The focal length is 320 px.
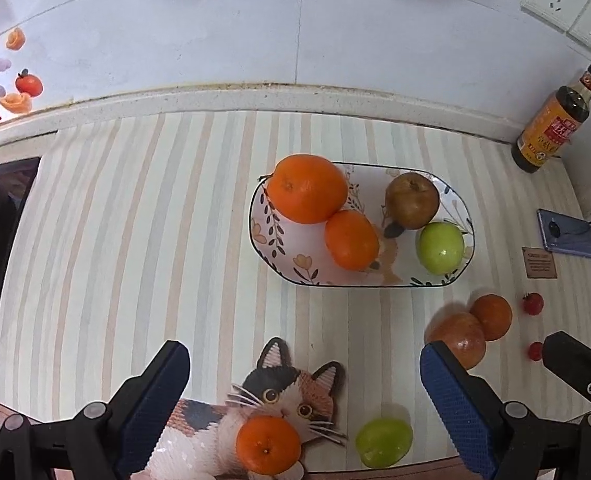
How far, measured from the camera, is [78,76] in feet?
1.180

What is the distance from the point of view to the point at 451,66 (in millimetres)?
363

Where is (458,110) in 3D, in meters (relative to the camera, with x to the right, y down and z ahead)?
(0.257, -0.210, 0.433)

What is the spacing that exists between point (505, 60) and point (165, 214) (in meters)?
0.514

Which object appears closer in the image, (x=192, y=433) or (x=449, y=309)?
(x=192, y=433)

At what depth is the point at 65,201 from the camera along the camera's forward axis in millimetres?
384

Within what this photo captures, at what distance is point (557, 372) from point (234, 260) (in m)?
0.327

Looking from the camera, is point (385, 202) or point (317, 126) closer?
point (385, 202)

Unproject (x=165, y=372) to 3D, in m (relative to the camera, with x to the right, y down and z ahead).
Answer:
(-0.042, 0.042, 0.091)

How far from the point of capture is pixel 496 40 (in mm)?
301

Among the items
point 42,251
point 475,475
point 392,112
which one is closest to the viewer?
point 475,475

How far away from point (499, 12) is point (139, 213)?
531 millimetres

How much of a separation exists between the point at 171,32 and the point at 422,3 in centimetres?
30.9

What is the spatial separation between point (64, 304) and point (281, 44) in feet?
1.425

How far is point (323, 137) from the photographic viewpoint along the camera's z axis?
44.1 cm

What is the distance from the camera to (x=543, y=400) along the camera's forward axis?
301 millimetres

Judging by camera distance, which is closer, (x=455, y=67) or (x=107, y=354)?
(x=107, y=354)

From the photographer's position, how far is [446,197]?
0.388 m

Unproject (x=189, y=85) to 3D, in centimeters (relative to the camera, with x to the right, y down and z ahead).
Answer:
(-15.7, -22.9, 41.6)

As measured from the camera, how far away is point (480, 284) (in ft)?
1.201

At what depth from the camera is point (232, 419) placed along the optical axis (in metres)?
0.294

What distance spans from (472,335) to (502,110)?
1.254 feet

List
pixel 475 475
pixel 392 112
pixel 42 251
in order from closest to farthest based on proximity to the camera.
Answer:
pixel 475 475 < pixel 42 251 < pixel 392 112
